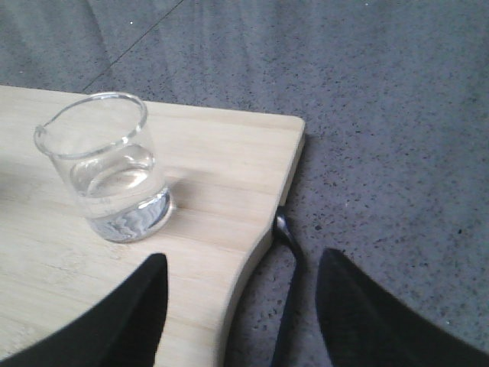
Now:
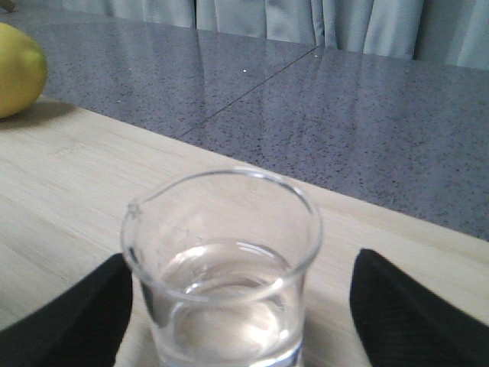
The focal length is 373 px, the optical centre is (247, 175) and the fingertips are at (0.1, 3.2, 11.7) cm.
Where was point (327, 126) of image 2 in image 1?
[204, 60]
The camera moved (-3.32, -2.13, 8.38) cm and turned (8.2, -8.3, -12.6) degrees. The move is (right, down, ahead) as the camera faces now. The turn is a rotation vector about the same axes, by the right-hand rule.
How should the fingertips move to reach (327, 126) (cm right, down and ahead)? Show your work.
In image 1: (204, 60)
Lens distortion: small
Corrected for the turn = (204, 60) rotated by (-8.2, 8.3, 12.6) degrees = (278, 116)
Parallax in x = 278 - 327 = -49 px
Pixels from centre = 278 - 247 = 31 px
Depth = (focal length * move right - pixels from centre * move ahead) / parallax = (373 * (-3.32) - 31 * 8.38) / (-49) = (-1238.36 - 259.78) / (-49) = -1498.14 / (-49) = 30.6 cm
Right of the camera = (x - centre x) * depth / focal length = (327 - 247) * 30.6 / 373 = 6.6 cm
Down from the camera = (y - centre y) * depth / focal length = (126 - 175) * 30.6 / 373 = -4.0 cm
From the fingertips = (right, down, depth) - fingertips = (6.6, -4.0, 30.6) - (0.1, 3.2, 11.7) = (6.5, -7.2, 18.9) cm
Between the fingers? no
